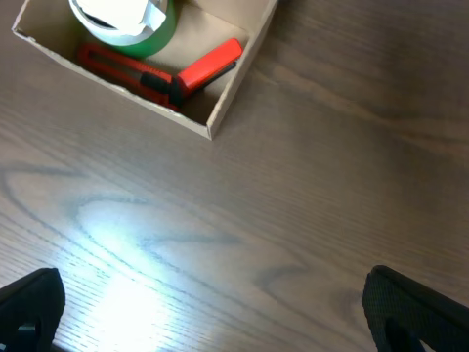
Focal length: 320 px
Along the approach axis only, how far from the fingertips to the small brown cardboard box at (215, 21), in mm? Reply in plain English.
In the gripper's forward direction, the gap from the tips to the small brown cardboard box at (215, 21) measures 331 millimeters.
